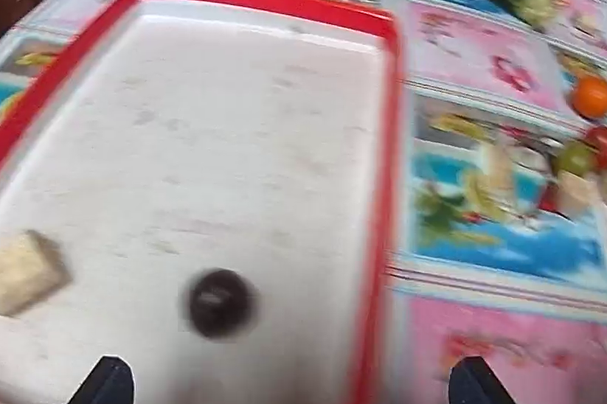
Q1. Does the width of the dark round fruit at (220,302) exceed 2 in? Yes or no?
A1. No.

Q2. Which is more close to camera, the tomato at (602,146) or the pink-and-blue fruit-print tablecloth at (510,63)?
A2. The tomato.

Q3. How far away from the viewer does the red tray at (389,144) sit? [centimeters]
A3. About 21.3 cm.

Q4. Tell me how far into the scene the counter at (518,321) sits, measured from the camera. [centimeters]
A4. About 19.2 cm.

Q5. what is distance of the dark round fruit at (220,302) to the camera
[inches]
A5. About 6.3 in.

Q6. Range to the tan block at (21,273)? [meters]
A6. About 0.159 m.

